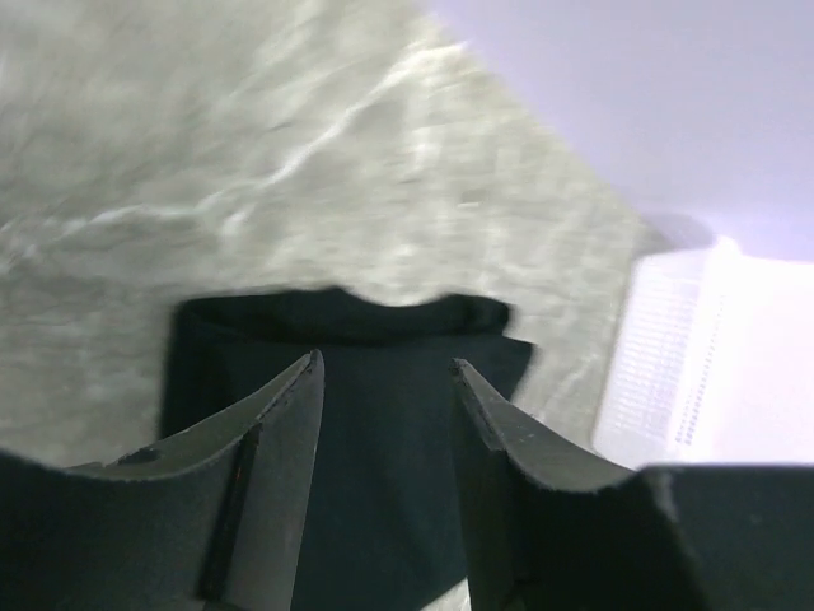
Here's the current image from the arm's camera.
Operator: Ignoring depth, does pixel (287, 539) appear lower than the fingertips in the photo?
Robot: Yes.
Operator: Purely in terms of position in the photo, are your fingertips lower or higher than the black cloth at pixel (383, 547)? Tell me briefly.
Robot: In the photo, the fingertips appear higher than the black cloth at pixel (383, 547).
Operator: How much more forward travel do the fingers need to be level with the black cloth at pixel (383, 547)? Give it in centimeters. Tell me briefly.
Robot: The black cloth is 0.8 centimetres ahead.
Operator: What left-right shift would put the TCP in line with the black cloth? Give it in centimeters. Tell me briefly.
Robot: Approximately 0.9 centimetres left.
